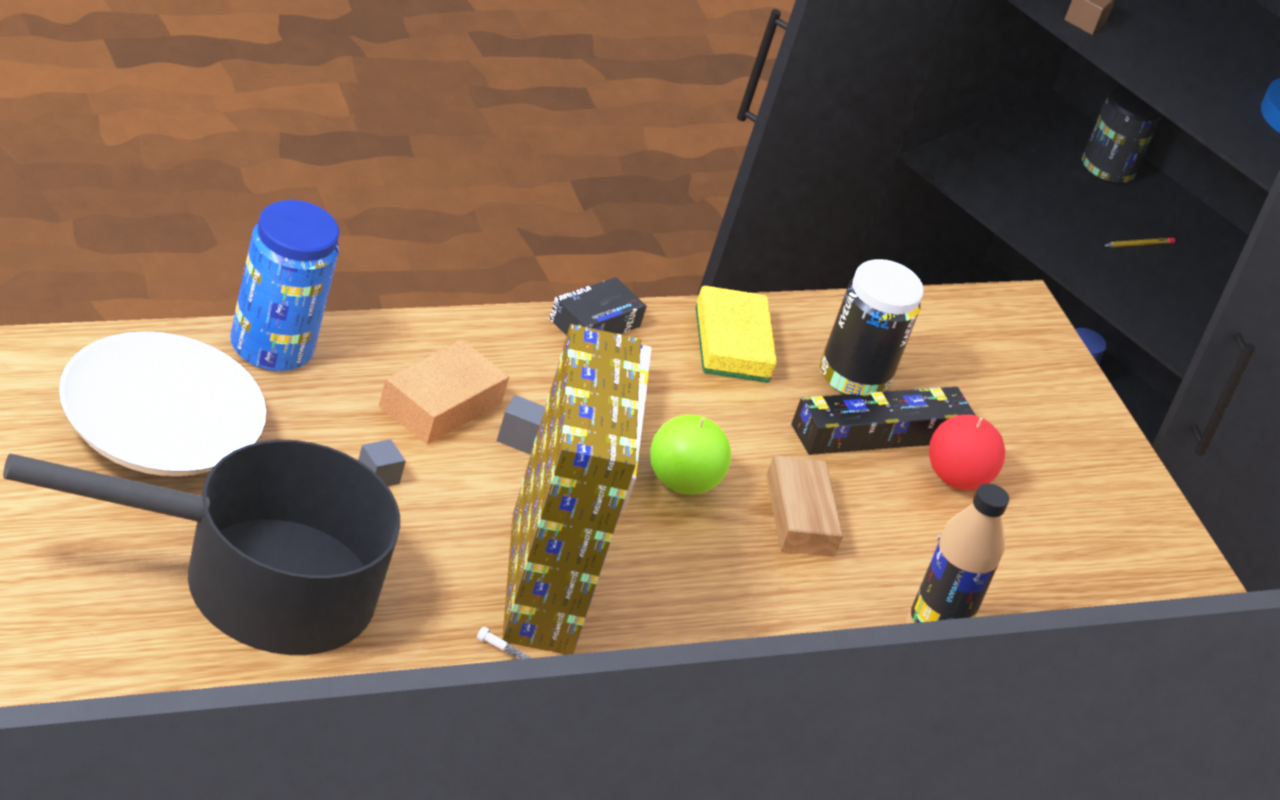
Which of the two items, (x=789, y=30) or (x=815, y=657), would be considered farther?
(x=789, y=30)

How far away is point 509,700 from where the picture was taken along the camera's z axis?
2449mm

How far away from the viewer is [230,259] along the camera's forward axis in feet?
13.85

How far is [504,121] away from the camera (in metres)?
4.60

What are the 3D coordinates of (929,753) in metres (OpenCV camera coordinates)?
(0.234, 0.285, 2.684)

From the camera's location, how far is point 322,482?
2.90 meters

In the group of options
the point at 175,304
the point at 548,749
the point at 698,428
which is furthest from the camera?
the point at 175,304

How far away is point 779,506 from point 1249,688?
20.15 inches

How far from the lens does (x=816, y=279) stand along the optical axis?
4.25 meters

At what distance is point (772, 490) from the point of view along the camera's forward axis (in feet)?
10.24

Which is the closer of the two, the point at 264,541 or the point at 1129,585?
the point at 264,541

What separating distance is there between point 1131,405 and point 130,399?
5.998 ft

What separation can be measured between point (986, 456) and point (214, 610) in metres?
0.79

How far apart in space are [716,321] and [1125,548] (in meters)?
0.45

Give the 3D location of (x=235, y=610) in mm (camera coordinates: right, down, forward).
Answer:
(-340, 177, 2795)

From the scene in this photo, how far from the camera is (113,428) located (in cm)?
297.0

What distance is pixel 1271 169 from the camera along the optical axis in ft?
12.73
